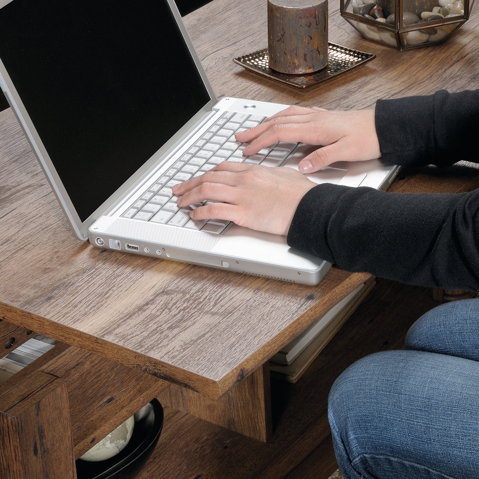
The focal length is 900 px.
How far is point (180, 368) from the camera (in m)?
0.745
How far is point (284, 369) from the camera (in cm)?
137.6
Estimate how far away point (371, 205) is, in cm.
83.2
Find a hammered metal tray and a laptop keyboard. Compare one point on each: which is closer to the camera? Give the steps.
Hammered metal tray: at (309, 79), depth ≈ 113.9 cm
Laptop keyboard: at (197, 166), depth ≈ 95.6 cm
Comparison: 95.6 < 113.9
Closer to the camera: laptop keyboard
